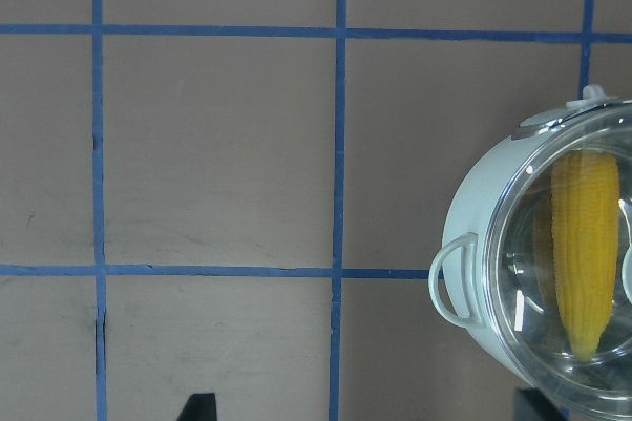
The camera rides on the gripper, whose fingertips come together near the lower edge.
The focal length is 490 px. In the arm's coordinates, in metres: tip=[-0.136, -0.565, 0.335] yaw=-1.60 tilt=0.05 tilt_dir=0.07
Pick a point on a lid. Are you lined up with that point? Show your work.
Lid: at (577, 204)
Going straight down, the gripper lands at: (337, 267)
Error right in the image ≈ 0.195 m
Error up in the image ≈ 0.063 m
Image right, in the arm's axes = (cos(yaw), sin(yaw)) = (cos(-1.60), sin(-1.60)) = (-0.029, -1.000)
Image up, in the arm's axes = (-sin(yaw), cos(yaw)) = (1.000, -0.029)
Move = error right * image right + error up * image up = 0.195 * (-0.029, -1.000) + 0.063 * (1.000, -0.029) = (0.057, -0.197) m
Target = tip + move = (-0.136, -0.565) + (0.057, -0.197) = (-0.079, -0.762) m
Distance to move = sqrt(0.057^2 + (-0.197)^2) = 0.205 m
Lined up (within 0.02 m)? 0.205 >= 0.02, so no
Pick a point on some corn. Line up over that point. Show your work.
Corn: at (585, 175)
Going straight down, the gripper lands at: (337, 267)
Error right in the image ≈ 0.200 m
Error up in the image ≈ 0.086 m
Image right, in the arm's axes = (cos(yaw), sin(yaw)) = (cos(-1.60), sin(-1.60)) = (-0.029, -1.000)
Image up, in the arm's axes = (-sin(yaw), cos(yaw)) = (1.000, -0.029)
Move = error right * image right + error up * image up = 0.200 * (-0.029, -1.000) + 0.086 * (1.000, -0.029) = (0.080, -0.202) m
Target = tip + move = (-0.136, -0.565) + (0.080, -0.202) = (-0.056, -0.767) m
Distance to move = sqrt(0.080^2 + (-0.202)^2) = 0.217 m
Lined up before the move (within 0.02 m)? 0.217 >= 0.02, so no
